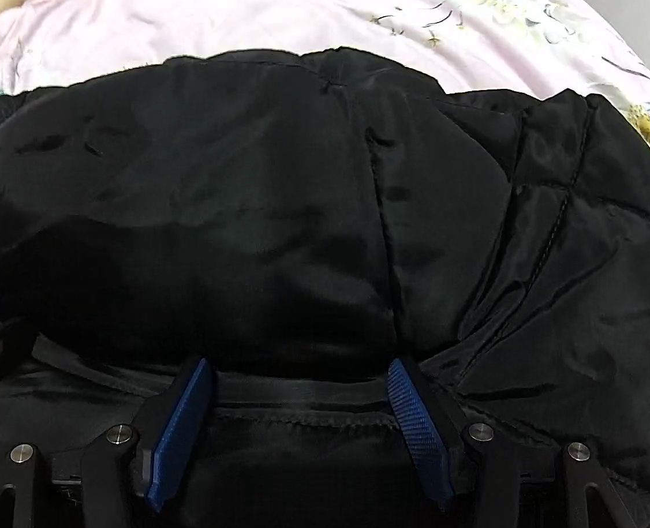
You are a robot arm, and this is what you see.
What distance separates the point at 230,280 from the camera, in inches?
4 in.
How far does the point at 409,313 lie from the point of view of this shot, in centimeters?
12 cm.
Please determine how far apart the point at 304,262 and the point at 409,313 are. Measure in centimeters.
4 cm.
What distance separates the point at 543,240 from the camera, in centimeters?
12 cm.
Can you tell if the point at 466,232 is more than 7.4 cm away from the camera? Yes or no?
Yes.
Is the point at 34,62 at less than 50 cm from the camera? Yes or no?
Yes.
